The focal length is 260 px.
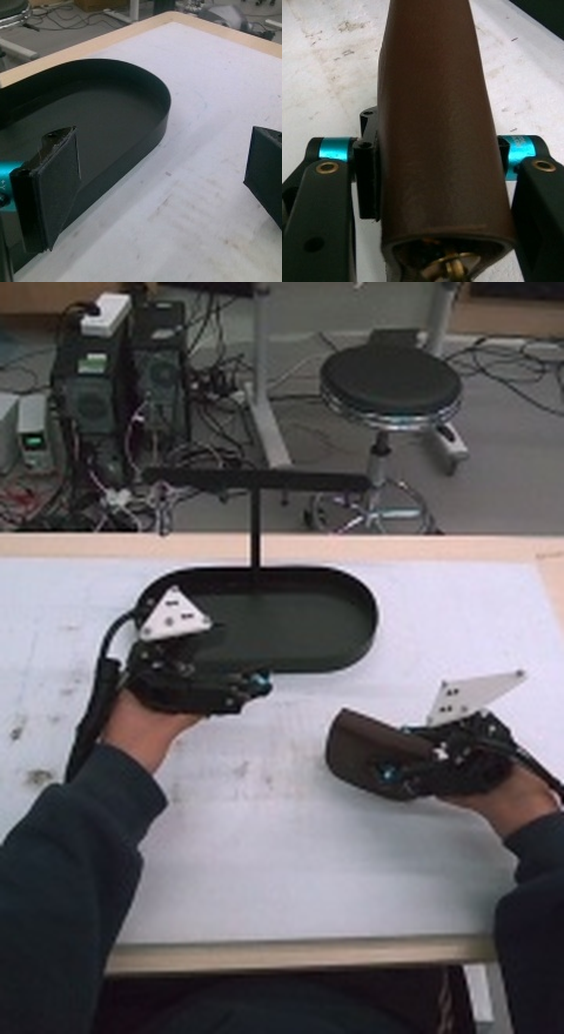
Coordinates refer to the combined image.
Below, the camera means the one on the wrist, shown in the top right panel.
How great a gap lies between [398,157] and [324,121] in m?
0.104

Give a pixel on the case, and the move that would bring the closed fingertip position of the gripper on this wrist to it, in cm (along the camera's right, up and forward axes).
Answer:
[434,100], offset (0.4, 1.8, -4.1)

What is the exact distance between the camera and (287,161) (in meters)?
0.140

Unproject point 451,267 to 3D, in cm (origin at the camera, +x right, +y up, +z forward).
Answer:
(0.7, -3.2, 6.5)

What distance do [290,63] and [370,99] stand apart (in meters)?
0.072

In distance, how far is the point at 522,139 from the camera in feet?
0.308

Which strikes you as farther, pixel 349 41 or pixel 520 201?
pixel 349 41

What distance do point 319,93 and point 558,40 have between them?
0.176 metres

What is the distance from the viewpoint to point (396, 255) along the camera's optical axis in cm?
6.5

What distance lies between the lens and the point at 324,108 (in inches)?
6.28

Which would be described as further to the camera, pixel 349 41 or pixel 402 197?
pixel 349 41

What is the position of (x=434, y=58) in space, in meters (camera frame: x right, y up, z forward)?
(0.003, 0.025, 0.078)

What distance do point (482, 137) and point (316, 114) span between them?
0.397 feet

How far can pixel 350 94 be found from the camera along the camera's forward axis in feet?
0.544

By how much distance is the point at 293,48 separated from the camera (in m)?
0.187

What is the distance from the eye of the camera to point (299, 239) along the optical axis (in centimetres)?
5.0

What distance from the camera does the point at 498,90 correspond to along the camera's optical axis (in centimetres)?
17.0

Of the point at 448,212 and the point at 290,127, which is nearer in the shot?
the point at 448,212
